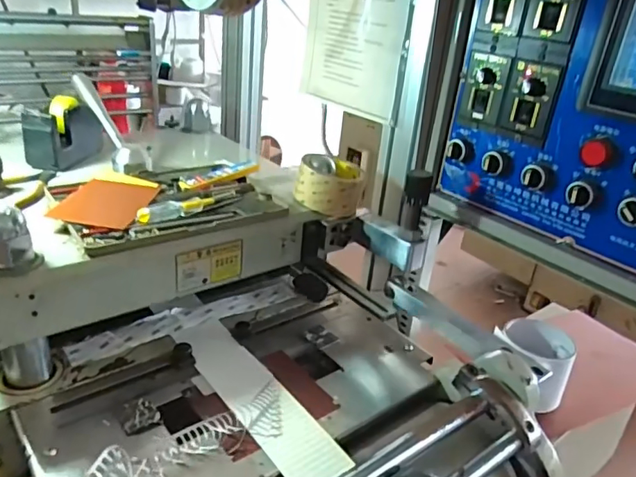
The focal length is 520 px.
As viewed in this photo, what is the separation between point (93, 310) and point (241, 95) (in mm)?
632

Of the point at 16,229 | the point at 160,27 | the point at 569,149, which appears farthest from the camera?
the point at 160,27

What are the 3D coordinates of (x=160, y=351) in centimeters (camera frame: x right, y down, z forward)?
(-18.9, 13.6, 62.6)

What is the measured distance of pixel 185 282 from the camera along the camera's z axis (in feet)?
1.979

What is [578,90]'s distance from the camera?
53.5 centimetres

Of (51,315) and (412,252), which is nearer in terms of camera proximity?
(51,315)

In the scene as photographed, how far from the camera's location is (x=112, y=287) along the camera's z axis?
0.561 m

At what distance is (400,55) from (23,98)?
0.789 meters

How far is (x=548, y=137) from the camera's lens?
57.3cm

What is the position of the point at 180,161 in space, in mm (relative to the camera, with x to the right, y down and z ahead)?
(-267, -150, 1013)

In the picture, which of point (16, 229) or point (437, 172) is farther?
point (437, 172)

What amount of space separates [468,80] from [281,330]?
391 millimetres

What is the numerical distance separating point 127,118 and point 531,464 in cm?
111.1

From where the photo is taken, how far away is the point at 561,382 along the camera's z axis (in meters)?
0.610

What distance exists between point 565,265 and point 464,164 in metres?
0.174

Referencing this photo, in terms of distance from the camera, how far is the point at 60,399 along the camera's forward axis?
54.9 cm

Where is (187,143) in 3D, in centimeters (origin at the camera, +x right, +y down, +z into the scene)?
(-25.3, -18.4, 100.6)

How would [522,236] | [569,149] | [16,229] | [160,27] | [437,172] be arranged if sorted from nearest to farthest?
[16,229], [569,149], [522,236], [437,172], [160,27]

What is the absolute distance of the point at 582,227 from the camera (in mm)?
565

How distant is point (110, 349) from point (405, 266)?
1.242 feet

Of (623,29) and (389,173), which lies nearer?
(623,29)

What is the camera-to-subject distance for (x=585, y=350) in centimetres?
73.6

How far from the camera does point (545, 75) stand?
55.7cm
